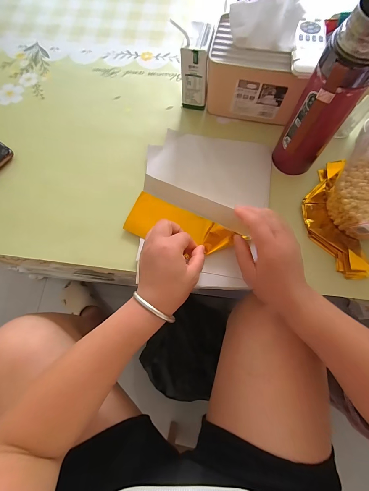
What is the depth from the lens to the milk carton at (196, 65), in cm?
41.6
